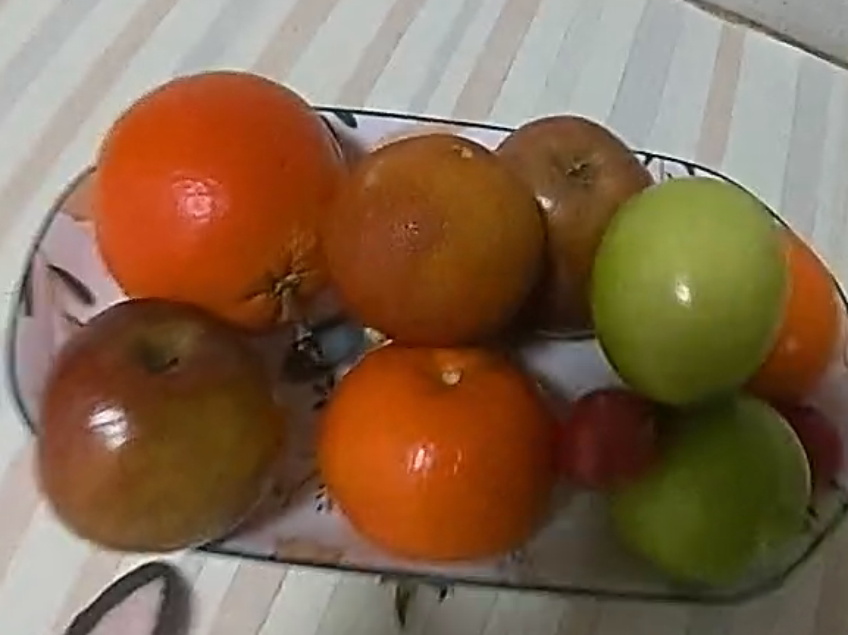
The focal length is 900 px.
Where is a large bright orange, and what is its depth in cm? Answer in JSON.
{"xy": [438, 446], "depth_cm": 21.9}
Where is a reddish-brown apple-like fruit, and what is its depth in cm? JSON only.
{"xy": [160, 438], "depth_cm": 20.1}
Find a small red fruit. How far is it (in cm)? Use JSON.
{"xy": [610, 438], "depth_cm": 21.7}
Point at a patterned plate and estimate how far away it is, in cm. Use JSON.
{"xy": [62, 287], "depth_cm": 27.6}
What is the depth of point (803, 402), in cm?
26.3
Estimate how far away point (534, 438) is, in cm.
22.6
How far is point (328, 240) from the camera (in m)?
0.218
